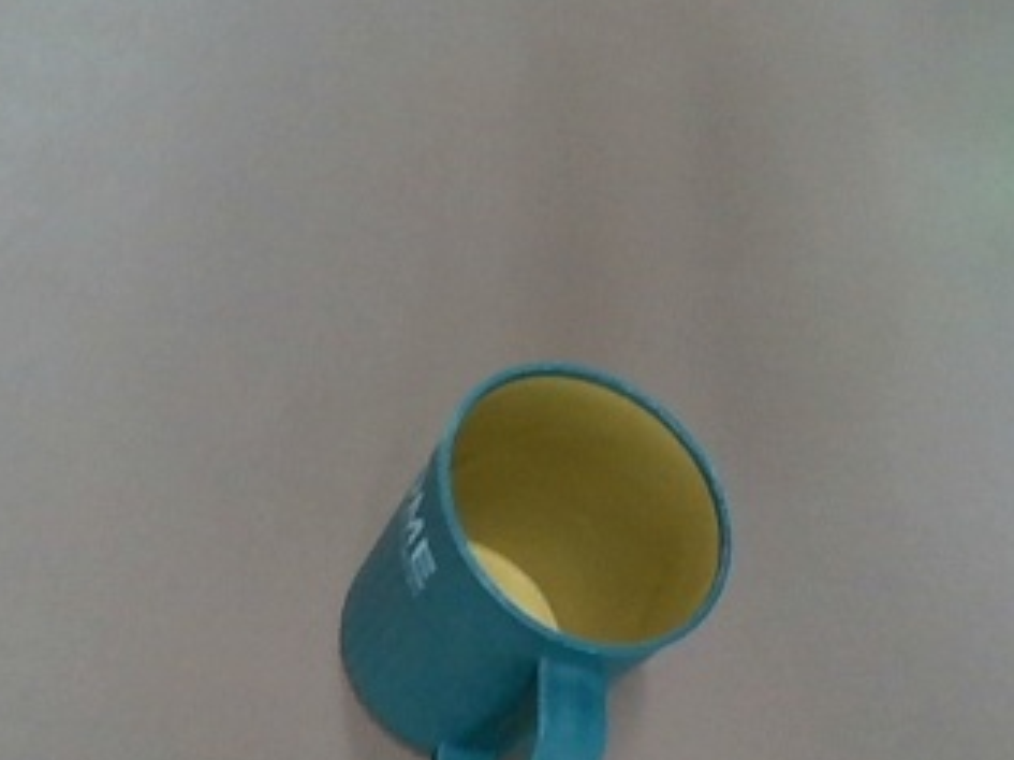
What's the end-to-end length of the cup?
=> about 11.5 centimetres
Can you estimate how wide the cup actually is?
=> about 7.2 centimetres
